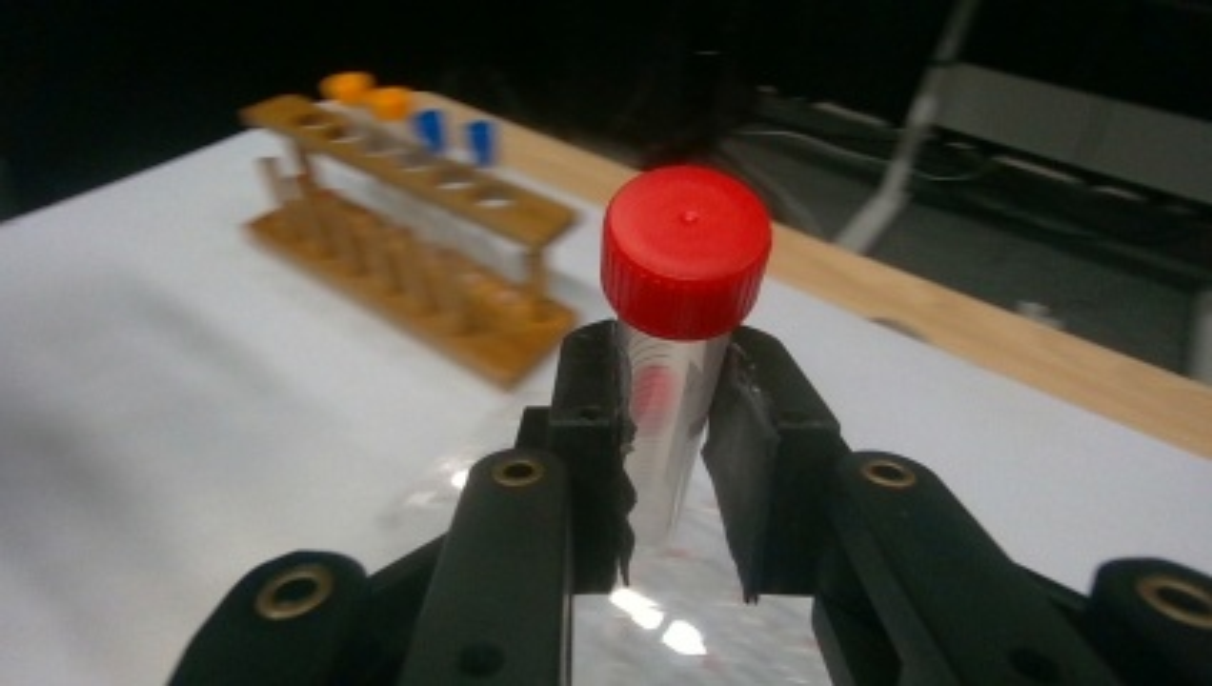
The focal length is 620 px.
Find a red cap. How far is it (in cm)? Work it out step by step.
Pixel: (687, 221)
Opposite edges: (686, 167), (686, 338)
Apparent span = 338 - 167 = 171 px
Actual span ≈ 1.8 cm
Distance from the camera = focal length * actual span / apparent span = 620 * 1.8 / 171 = 6.5 cm
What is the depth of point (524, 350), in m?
0.349
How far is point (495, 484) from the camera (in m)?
0.068
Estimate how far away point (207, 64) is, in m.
0.934
